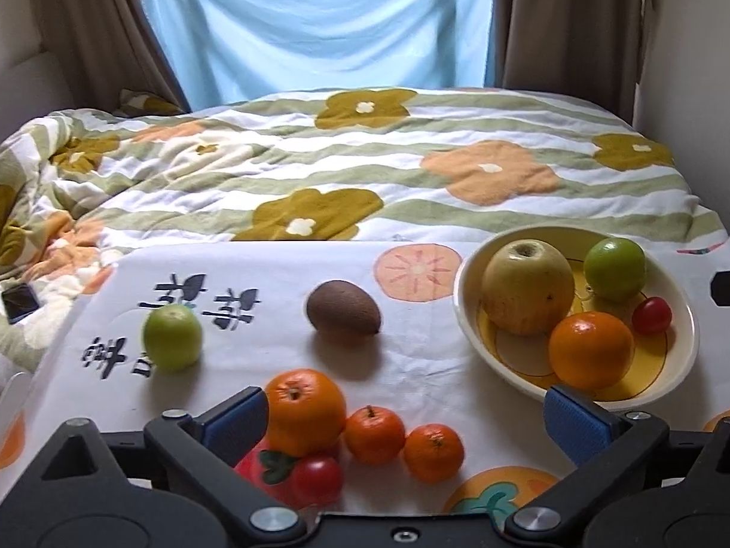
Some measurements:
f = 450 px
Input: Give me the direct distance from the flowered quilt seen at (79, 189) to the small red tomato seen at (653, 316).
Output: 120.6 cm
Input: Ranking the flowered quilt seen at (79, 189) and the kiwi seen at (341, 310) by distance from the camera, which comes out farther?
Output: The flowered quilt
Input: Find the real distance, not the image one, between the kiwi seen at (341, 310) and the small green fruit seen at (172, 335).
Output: 13.3 cm
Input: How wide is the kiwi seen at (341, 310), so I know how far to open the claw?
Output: 5.6 cm
